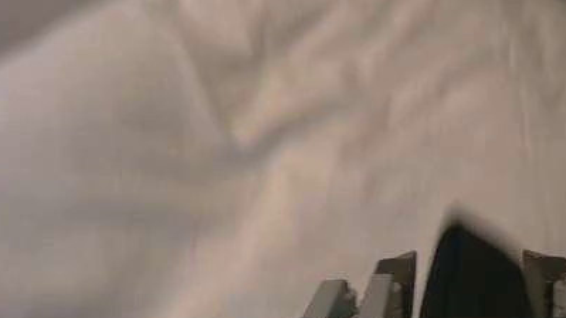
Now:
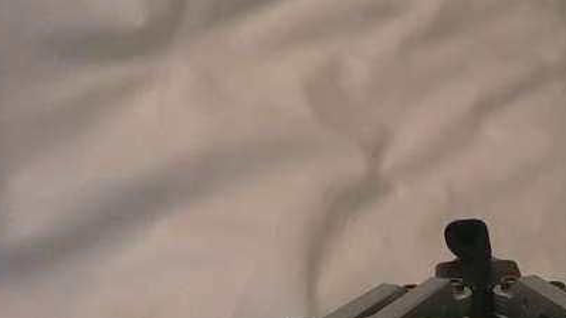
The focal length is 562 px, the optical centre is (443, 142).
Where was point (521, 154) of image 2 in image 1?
[473, 107]
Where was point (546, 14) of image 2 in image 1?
[493, 15]
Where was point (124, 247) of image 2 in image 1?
[283, 151]
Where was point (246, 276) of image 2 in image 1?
[338, 160]
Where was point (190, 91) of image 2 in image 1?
[284, 85]
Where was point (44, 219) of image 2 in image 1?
[250, 139]
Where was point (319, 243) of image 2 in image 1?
[367, 148]
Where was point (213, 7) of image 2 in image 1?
[279, 38]
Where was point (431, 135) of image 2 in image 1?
[417, 100]
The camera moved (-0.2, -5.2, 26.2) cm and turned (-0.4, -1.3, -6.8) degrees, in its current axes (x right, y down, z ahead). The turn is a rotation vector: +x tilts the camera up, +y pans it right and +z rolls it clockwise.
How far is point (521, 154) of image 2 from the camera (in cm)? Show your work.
In image 1: (473, 107)
Lens distortion: small
Without the rotation = (473, 107) rotated by (0.4, 1.3, 6.8) degrees = (490, 108)
Disparity in y = 108 − 154 = -46 px
Pixels from centre = 108 − 142 = -34 px
Depth = (focal length × move down − pixels from centre × move ahead) ÷ disparity = (562 × (-5.2) − (-34) × 26.2) ÷ (-46) = (-2922.4 − (-890.8)) ÷ (-46) = -2031.6 ÷ (-46) = 44.2 cm
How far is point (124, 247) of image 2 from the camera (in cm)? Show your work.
In image 1: (283, 151)
Lens distortion: small
Without the rotation = (283, 151) rotated by (0.4, 1.3, 6.8) degrees = (297, 129)
Disparity in x = 297 − 124 = 173 px
Pixels from centre = 297 − 443 = -146 px
Depth = (focal length × move right − pixels from centre × move ahead) ÷ disparity = (562 × (-0.2) − (-146) × 26.2) ÷ 173 = (-112.4 − (-3825.2)) ÷ 173 = 3712.8 ÷ 173 = 21.5 cm
